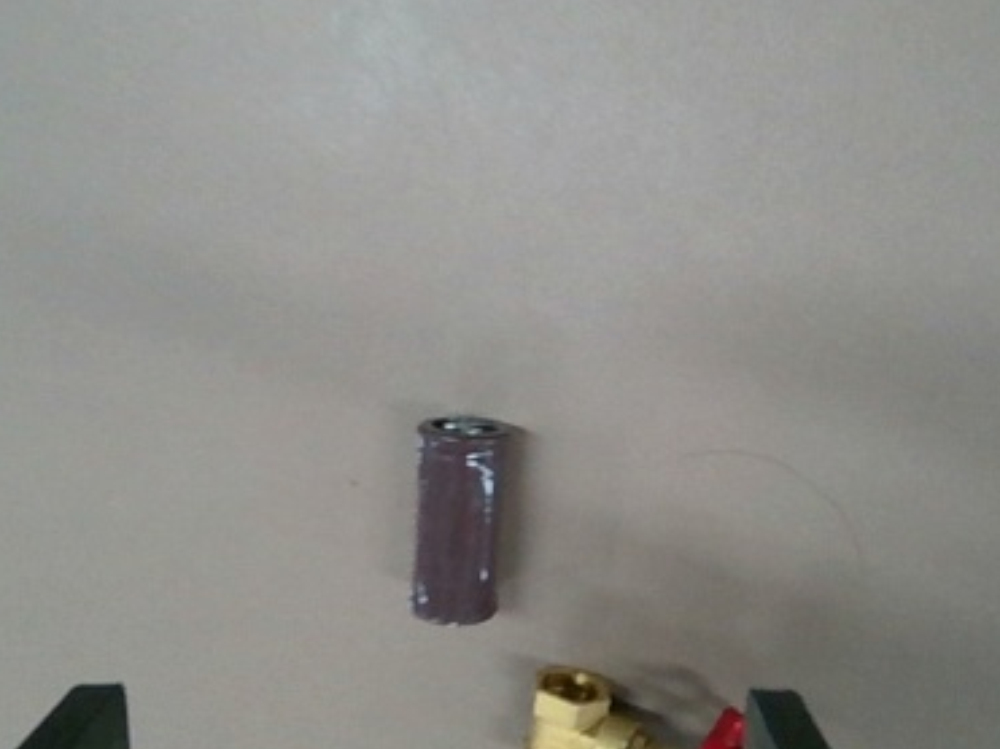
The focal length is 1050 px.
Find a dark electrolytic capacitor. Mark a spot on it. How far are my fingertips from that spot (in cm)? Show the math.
Where the fingertips would meet: at (436, 745), depth ≈ 16.4 cm
Dark electrolytic capacitor: at (467, 448), depth ≈ 32.0 cm
Forward = object depth - fingertip depth = 32.0 - 16.4 = 15.6 cm
Right of the fingertips ≈ 0.0 cm
Down from the fingertips ≈ -3.2 cm
Distance = √(forward² + right² + down²) = √(15.6² + 0.0² + (-3.2)²) = 15.9 cm
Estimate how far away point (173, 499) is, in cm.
37.5
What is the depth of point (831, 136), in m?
0.306
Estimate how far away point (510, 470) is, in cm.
34.3
